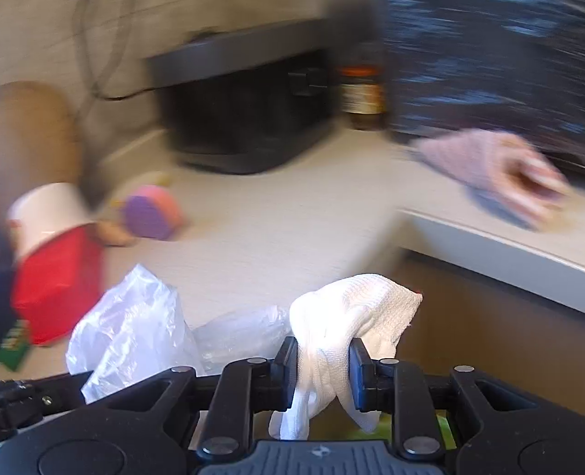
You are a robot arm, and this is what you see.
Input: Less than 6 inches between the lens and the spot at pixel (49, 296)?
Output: no
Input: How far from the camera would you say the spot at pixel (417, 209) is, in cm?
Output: 36.9
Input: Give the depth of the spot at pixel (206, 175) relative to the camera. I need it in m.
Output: 0.575
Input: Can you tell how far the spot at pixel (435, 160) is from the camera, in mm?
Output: 426
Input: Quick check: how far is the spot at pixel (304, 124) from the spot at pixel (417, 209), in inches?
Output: 9.4
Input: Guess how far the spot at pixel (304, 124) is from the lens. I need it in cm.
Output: 51.5
